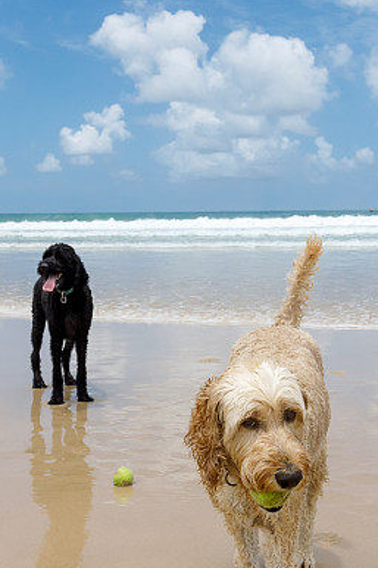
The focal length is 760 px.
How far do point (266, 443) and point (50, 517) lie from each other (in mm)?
2378

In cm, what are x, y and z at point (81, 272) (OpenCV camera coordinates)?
(-120, -13, 864)

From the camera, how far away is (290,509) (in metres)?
3.30

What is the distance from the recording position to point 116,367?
9574 mm

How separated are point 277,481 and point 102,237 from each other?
38205mm

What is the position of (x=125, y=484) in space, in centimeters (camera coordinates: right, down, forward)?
(-43, 139, 549)

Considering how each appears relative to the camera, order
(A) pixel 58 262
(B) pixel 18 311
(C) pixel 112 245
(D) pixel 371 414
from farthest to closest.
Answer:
(C) pixel 112 245 → (B) pixel 18 311 → (A) pixel 58 262 → (D) pixel 371 414

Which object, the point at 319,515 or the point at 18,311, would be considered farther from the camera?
the point at 18,311

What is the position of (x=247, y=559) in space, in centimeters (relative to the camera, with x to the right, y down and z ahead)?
(27, 126, 360)

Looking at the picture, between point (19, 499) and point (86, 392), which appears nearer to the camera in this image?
point (19, 499)

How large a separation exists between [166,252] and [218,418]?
2451cm

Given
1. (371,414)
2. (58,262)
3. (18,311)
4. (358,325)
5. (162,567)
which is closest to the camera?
(162,567)

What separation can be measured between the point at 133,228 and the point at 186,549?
4573cm

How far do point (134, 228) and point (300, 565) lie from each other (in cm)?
4607

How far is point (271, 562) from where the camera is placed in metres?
3.36

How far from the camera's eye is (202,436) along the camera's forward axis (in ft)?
11.0

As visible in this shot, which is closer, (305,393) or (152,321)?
(305,393)

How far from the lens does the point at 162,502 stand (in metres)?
5.16

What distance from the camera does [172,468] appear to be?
19.1 ft

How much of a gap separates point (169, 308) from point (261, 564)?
985cm

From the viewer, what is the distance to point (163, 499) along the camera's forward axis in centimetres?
521

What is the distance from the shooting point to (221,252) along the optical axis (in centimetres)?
2757

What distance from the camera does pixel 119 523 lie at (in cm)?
484
